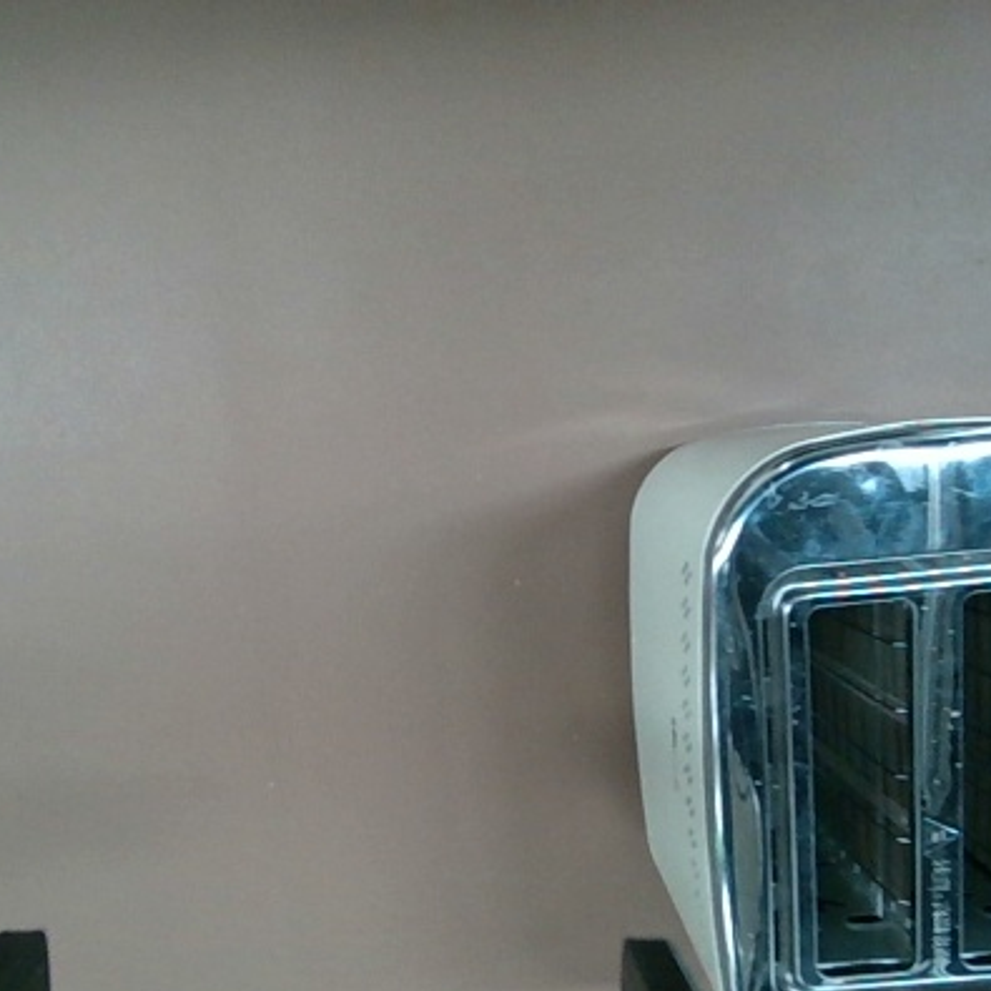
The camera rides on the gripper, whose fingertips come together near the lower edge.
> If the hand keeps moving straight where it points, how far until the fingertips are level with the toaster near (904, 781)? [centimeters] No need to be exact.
Around 18 centimeters to go.
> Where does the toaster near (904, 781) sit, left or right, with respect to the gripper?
right
